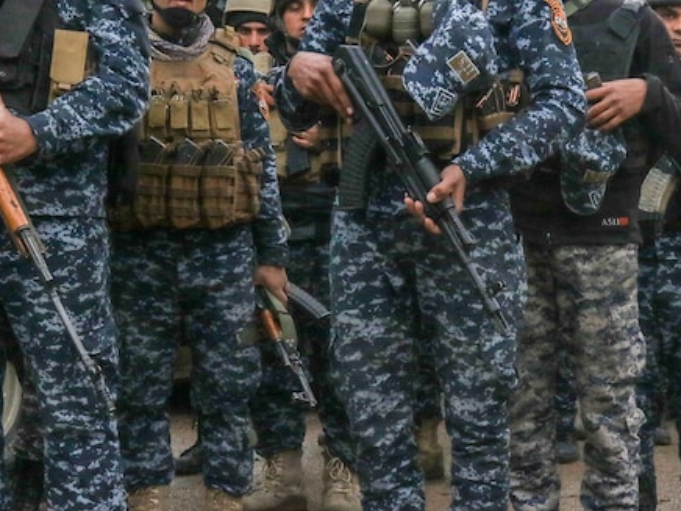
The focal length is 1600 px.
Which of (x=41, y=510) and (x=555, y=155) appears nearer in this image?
(x=555, y=155)

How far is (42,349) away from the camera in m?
4.76

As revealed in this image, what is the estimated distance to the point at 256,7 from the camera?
23.8ft

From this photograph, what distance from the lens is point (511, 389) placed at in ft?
14.4

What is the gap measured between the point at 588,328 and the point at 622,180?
1.62 feet

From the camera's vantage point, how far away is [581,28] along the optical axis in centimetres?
514

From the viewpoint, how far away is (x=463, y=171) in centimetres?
415

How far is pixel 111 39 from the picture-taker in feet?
15.7

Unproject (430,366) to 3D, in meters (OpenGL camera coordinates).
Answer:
(0.39, -0.48, -6.88)

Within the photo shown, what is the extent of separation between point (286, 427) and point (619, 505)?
1768 millimetres

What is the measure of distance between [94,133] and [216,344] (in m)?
1.16

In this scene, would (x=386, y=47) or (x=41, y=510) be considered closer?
(x=386, y=47)

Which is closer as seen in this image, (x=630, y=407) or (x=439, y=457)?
(x=630, y=407)

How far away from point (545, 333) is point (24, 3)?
75.5 inches

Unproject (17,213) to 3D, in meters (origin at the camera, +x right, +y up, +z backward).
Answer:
(-0.89, 0.12, -4.57)

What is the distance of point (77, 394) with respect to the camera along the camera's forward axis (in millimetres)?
4788

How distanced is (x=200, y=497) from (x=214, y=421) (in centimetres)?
125

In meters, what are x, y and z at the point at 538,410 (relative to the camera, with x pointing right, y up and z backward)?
(0.65, -0.51, -5.20)

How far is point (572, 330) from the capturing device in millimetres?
5147

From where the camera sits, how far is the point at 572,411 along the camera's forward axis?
24.7 ft

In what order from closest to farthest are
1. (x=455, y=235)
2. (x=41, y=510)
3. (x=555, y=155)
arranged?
1. (x=455, y=235)
2. (x=555, y=155)
3. (x=41, y=510)

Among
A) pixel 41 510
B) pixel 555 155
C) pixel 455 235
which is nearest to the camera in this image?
pixel 455 235

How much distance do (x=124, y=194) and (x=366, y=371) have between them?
116cm
